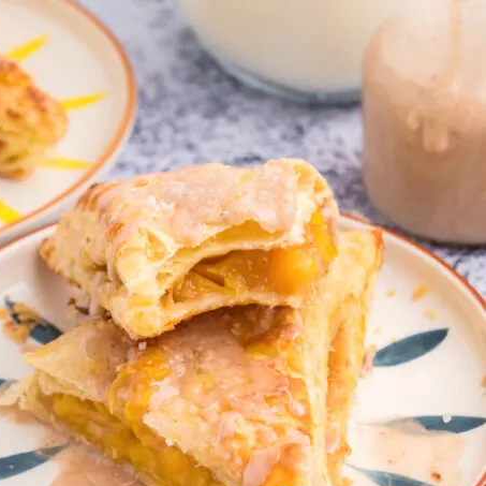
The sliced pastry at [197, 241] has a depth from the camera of 396 mm.
